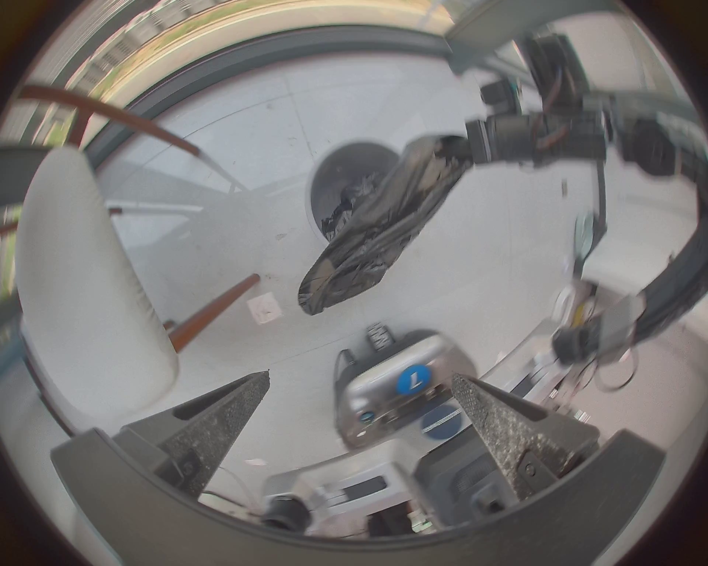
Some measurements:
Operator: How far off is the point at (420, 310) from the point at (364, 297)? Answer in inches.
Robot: about 9.4 inches
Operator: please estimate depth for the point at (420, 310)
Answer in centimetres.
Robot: about 71.6 centimetres
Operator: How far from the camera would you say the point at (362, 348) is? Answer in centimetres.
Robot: about 69.1 centimetres
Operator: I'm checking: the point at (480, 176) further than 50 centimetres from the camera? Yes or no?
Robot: yes
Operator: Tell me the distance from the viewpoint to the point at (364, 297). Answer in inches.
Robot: about 25.2 inches
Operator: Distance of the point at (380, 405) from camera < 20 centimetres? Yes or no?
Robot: no
